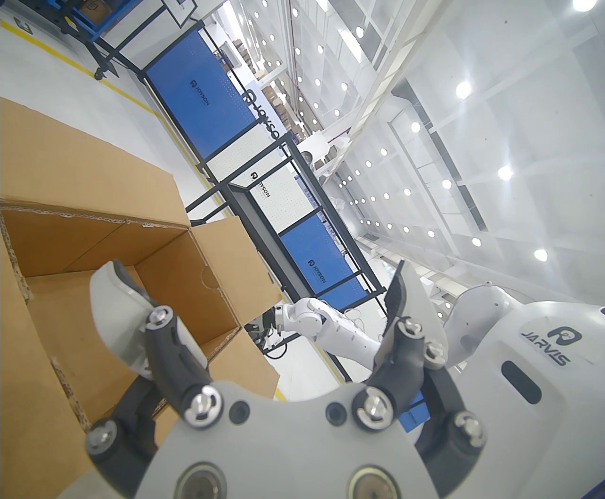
Query: Tell which is farther away: the point at 255,145 or the box seen at 94,179. Use a full sentence.
Result: As for the point at 255,145 and the box seen at 94,179, the farther away is the point at 255,145.
Query: Of the two, the point at 118,217 and the point at 290,379, which is closest to the camera? Use a full sentence.
Result: Looking at the point at 118,217 and the point at 290,379, what sits nearer the lens is the point at 118,217.
Query: Compared with the point at 196,39, is the point at 289,145 closer to the camera?
Result: Yes.
Query: What distance separates the point at 260,133 from the camera (m)? Use a full sentence.
Result: In this image, the depth of the point at 260,133 is roughly 2.94 m.
Query: The point at 76,169: less than 0.5 m from camera?
Result: Yes.
Query: What is the Euclidean distance between the box seen at 94,179 and the point at 289,145 (m)? Use a full sentence.
Result: distance from the box seen at 94,179 to the point at 289,145 is roughly 0.76 m
